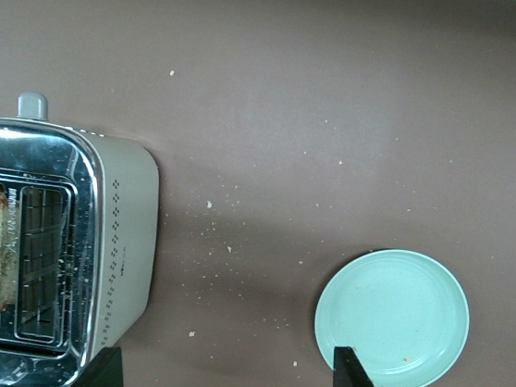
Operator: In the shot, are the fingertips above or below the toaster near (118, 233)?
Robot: Below
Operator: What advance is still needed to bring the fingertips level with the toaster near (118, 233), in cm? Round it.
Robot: 19 cm
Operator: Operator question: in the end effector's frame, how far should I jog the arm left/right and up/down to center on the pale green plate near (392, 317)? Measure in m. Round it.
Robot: 0.20 m right; 0.10 m down
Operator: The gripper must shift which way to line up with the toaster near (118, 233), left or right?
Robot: Left
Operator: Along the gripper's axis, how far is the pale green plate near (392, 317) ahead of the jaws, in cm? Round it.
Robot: 31 cm
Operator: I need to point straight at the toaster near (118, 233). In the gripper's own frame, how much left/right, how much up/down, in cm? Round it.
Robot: 12 cm left; 3 cm up
